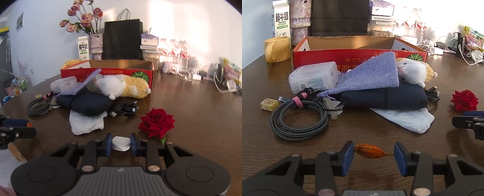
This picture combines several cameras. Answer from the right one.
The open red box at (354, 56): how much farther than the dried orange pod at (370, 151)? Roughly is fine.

20 cm

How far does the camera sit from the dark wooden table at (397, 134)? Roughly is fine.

22 cm

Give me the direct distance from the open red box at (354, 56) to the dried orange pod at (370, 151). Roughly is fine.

25 cm

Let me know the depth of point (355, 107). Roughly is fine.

25 cm

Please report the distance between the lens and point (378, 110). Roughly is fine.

26 cm

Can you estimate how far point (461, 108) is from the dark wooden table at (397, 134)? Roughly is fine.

15 cm

